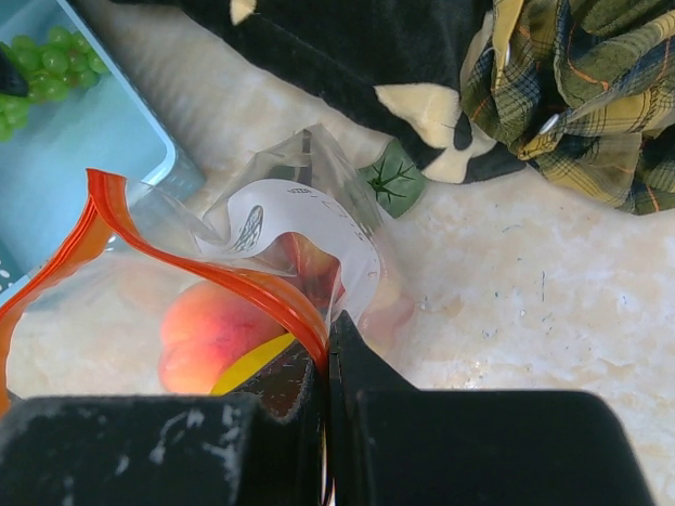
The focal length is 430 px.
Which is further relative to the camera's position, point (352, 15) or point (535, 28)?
point (352, 15)

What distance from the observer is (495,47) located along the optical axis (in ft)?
0.73

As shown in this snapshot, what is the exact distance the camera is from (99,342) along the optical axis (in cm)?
38.6

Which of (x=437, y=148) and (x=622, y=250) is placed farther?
(x=622, y=250)

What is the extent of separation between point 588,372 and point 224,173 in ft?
1.17

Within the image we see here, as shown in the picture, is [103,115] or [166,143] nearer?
[166,143]

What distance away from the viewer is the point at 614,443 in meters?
0.03

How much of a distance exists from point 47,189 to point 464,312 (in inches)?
15.84

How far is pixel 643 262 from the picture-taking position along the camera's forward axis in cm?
34.8

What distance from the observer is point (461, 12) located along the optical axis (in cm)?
27.2

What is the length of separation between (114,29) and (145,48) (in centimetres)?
4.0

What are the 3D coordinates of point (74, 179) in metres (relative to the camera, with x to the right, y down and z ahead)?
(-0.250, -0.070, 0.402)

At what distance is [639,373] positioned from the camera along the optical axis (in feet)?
1.11

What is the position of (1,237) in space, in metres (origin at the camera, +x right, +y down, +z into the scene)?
(-0.318, -0.014, 0.400)

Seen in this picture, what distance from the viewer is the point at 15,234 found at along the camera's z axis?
0.40 meters

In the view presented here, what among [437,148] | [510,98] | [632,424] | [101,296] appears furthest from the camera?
[101,296]

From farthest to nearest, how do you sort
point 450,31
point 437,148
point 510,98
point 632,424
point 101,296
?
point 101,296 > point 632,424 > point 437,148 > point 450,31 > point 510,98

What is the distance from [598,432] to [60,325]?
17.98 inches

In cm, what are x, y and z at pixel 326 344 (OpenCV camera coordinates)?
(-0.3, 2.3, 10.5)

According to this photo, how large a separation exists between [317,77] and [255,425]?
12.99 inches

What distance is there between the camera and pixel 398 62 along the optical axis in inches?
11.12

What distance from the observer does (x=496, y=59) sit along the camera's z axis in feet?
0.73
